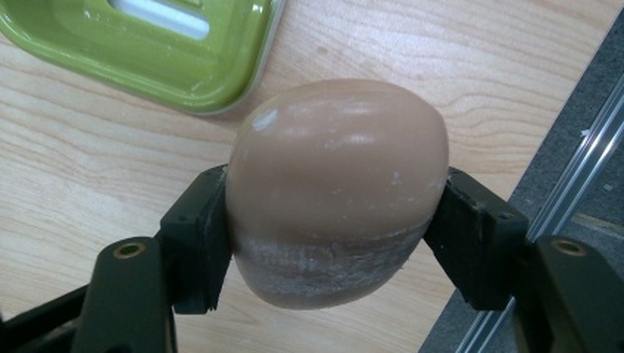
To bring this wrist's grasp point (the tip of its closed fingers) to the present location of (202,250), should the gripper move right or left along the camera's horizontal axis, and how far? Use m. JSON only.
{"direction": "left", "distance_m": 0.032}

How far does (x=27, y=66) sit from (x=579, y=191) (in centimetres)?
110.4

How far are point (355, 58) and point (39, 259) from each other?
0.653 feet

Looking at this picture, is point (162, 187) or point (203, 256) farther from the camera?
point (162, 187)

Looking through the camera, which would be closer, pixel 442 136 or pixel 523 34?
pixel 442 136

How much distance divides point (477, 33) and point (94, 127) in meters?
0.186

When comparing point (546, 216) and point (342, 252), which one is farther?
point (546, 216)

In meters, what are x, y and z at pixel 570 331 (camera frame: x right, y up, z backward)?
(0.041, -0.024, -0.050)

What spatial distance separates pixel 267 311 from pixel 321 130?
148 millimetres

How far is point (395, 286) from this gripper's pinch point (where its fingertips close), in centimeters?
9.8

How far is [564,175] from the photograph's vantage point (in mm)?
835

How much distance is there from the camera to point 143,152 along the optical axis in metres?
0.158

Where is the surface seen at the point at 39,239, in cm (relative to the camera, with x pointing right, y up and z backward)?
(-14.6, -3.4, -17.0)

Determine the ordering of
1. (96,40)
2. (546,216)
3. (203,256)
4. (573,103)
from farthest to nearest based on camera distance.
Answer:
(546,216) > (573,103) > (96,40) > (203,256)

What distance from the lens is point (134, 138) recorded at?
6.14 inches

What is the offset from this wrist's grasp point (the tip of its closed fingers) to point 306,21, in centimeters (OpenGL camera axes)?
(-1.1, 7.6, -3.0)

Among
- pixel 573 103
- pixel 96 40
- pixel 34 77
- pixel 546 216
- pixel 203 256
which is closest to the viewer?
pixel 203 256

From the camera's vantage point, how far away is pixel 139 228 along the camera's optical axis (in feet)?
0.557

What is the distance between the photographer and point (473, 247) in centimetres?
7.6

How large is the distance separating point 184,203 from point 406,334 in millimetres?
171

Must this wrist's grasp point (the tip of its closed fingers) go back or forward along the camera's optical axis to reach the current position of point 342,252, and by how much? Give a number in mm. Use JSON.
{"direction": "back", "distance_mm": 31}

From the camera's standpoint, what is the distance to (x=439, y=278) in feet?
0.596

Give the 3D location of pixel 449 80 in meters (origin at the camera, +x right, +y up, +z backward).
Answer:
(0.065, 0.045, -0.151)

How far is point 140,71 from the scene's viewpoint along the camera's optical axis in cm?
11.5

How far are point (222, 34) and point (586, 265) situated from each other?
0.454 feet

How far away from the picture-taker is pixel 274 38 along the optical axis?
14.4cm

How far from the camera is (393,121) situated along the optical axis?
0.072 metres
